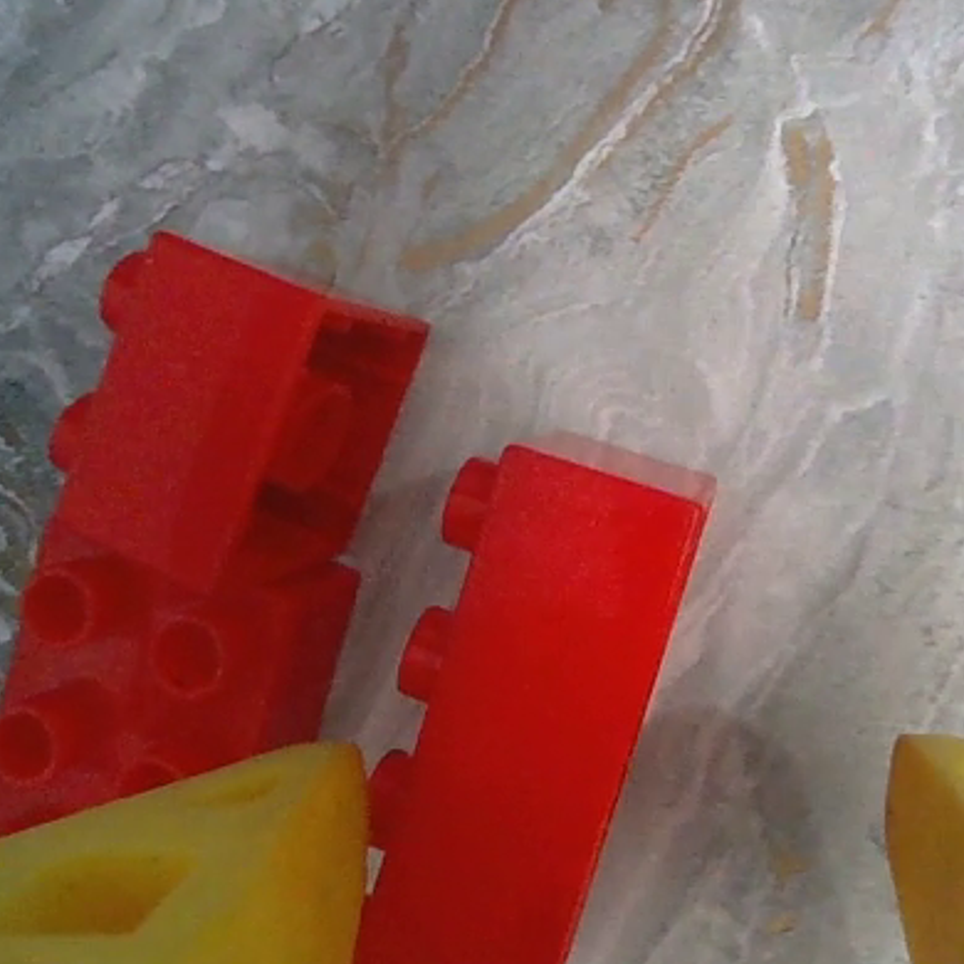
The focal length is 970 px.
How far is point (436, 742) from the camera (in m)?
0.099
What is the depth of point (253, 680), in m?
0.105
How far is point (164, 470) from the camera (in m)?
0.094
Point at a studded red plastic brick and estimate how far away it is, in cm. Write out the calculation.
Location: (549, 676)
Edge pixels: (424, 716), (625, 778)
Span in pixels = sqrt((625 - 424)**2 + (778 - 716)**2) = 210 px
Physical span ~ 2.1 cm
Distance = focal length * physical span / span in pixels = 970 * 2.1 / 210 = 9.7 cm
